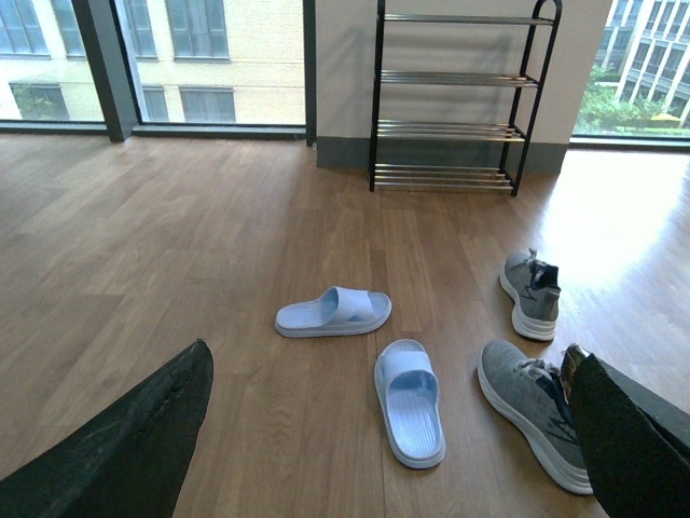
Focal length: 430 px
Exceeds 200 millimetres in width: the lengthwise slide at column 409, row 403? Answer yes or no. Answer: No.
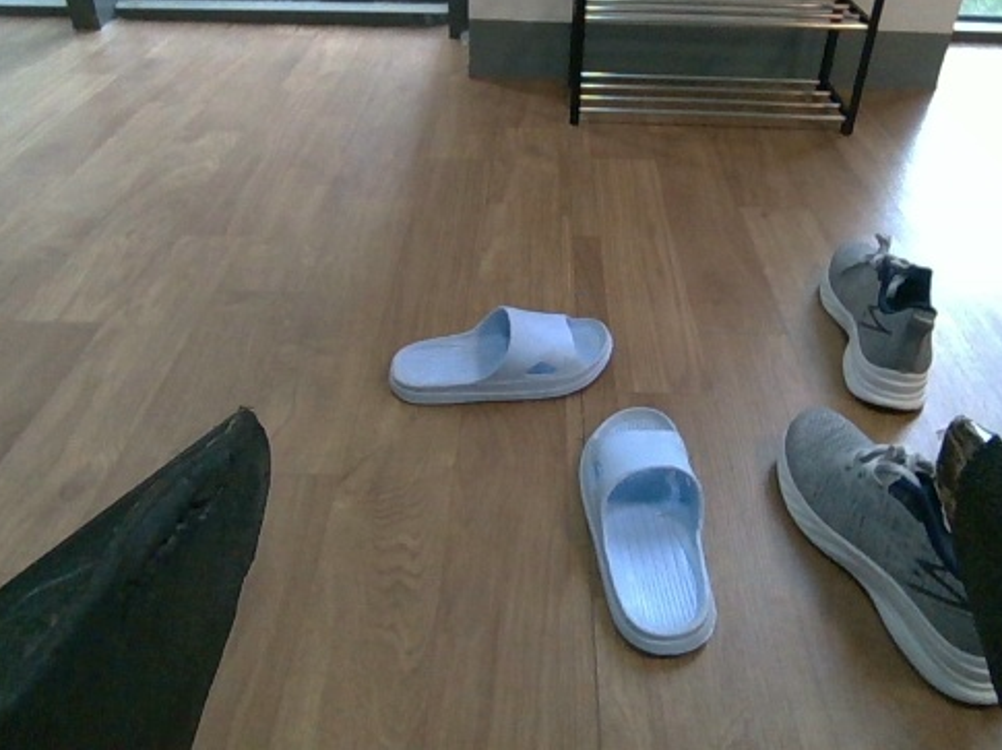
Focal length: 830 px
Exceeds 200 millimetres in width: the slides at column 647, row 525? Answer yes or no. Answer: No.
